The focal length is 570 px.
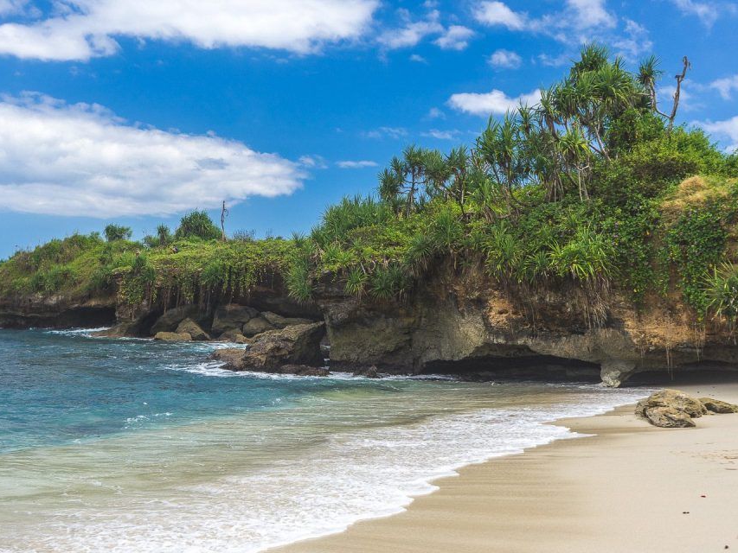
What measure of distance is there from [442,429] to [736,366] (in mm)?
10166

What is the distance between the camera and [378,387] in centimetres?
1699

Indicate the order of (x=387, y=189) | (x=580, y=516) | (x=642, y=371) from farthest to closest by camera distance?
(x=387, y=189) > (x=642, y=371) > (x=580, y=516)

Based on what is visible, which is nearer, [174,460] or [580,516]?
[580,516]

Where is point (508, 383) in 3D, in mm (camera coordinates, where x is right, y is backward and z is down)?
(4263, -18217, 3310)

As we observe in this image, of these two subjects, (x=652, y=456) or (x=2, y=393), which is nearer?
(x=652, y=456)

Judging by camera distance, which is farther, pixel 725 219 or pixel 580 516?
pixel 725 219

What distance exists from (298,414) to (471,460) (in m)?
5.32

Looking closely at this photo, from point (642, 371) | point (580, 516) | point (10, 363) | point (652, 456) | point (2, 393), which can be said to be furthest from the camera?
point (10, 363)

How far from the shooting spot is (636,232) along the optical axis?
16.2 metres

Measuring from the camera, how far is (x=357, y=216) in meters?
24.9

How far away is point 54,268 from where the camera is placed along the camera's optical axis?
40838mm

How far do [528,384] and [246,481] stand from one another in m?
12.6

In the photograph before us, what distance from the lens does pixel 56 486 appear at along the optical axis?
6384 millimetres

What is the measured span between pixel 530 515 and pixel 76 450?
6715mm

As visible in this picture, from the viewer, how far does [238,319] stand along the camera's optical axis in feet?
113

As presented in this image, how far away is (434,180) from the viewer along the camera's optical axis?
23634 mm

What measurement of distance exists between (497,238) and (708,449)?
10.6 meters

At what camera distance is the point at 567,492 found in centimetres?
582

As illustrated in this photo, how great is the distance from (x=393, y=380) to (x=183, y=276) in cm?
1949

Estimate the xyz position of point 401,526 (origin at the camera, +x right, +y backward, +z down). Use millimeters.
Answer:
(260, -4878, 2113)

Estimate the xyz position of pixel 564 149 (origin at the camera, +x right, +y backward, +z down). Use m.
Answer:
(5.91, -18.11, -3.86)

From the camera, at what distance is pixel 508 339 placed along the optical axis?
17.9 m
